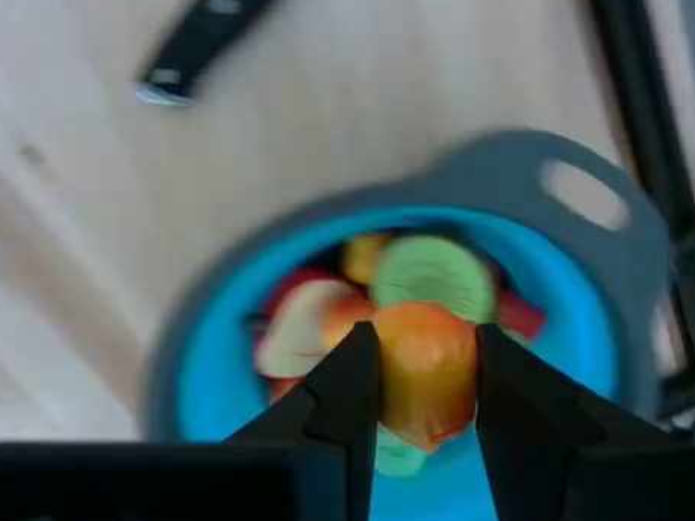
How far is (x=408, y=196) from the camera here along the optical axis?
157mm

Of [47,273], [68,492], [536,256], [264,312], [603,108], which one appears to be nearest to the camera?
[68,492]

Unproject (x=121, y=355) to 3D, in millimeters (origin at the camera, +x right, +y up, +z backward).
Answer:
(-142, -60, -319)

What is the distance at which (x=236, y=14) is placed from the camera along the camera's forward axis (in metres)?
0.20

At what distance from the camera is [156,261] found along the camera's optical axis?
297 mm

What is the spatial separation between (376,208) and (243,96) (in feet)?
0.33

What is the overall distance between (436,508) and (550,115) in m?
0.20

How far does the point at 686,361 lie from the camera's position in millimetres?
321

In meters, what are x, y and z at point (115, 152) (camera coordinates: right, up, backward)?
(-0.125, 0.059, -0.274)

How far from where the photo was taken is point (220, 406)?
0.22 meters

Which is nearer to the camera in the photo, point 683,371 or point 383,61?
point 383,61

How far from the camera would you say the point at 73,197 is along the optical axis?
0.925 ft

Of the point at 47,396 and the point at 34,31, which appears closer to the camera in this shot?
the point at 34,31

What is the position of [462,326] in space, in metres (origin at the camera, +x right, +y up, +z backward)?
(0.024, -0.013, -0.099)

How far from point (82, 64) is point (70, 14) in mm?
23

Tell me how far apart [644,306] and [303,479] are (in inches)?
6.92

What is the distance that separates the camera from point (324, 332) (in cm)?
21.7

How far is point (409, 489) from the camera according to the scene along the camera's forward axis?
24.5cm

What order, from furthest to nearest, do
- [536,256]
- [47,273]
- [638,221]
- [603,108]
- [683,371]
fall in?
[683,371]
[47,273]
[603,108]
[536,256]
[638,221]

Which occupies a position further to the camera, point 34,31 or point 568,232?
point 34,31

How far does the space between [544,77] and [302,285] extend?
0.481 feet

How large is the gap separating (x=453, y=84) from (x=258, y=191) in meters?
0.10

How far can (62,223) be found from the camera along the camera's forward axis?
0.29 m
